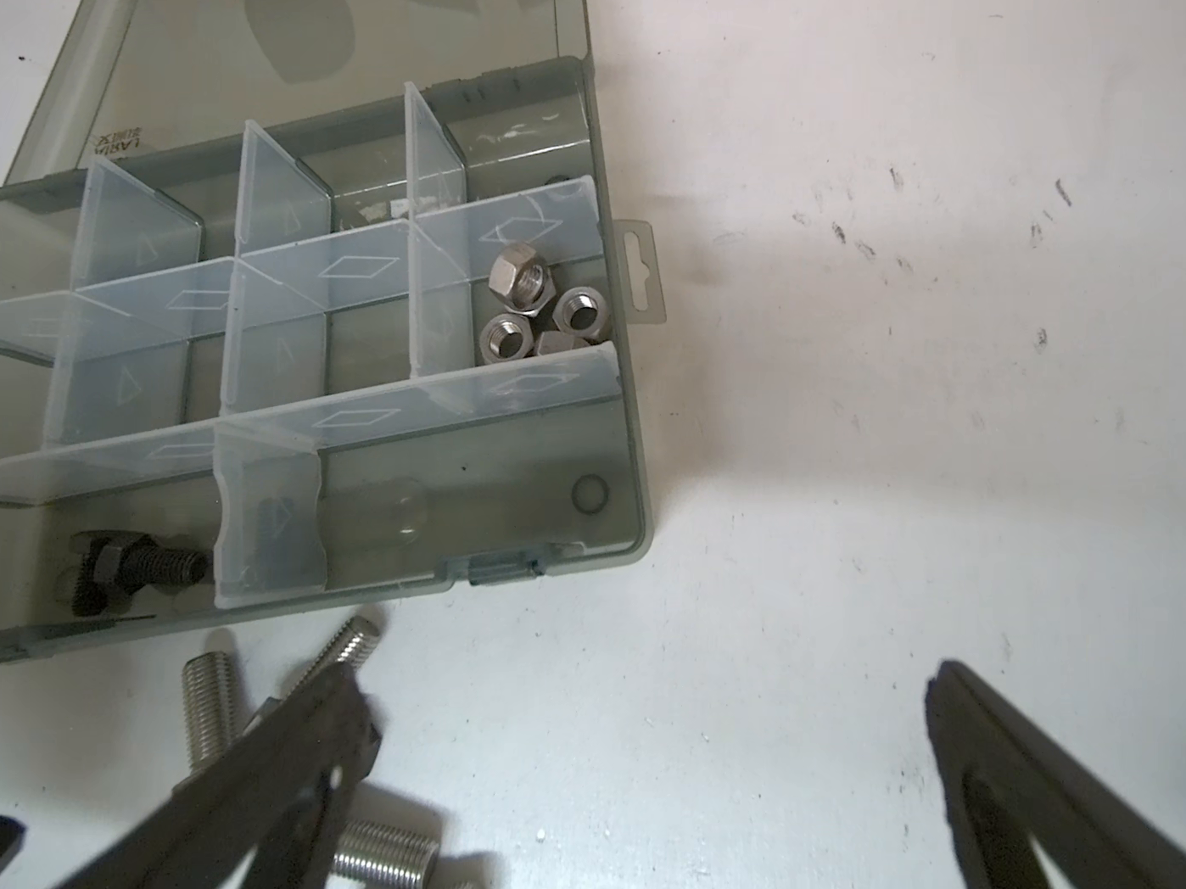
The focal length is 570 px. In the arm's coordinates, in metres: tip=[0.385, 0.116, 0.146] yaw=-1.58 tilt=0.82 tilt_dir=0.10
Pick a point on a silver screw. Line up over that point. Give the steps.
Silver screw: at (380, 855)
Spot straight below the gripper: (680, 647)
Error right in the picture ≈ -0.108 m
Error up in the picture ≈ -0.065 m
Picture right, in the arm's axes = (cos(yaw), sin(yaw)) = (cos(-1.58), sin(-1.58)) = (-0.009, -1.000)
Picture up, in the arm's axes = (-sin(yaw), cos(yaw)) = (1.000, -0.009)
Move = error right × picture right + error up × picture up = -0.108 × (-0.009, -1.000) + (-0.065) × (1.000, -0.009) = (-0.064, 0.109) m
Goal = tip + move = (0.385, 0.116) + (-0.064, 0.109) = (0.321, 0.225) m
Distance to move = √((-0.064)² + 0.109²) = 0.126 m
Lined up to begin with (within 0.02 m)? 0.126 ≥ 0.02, so no
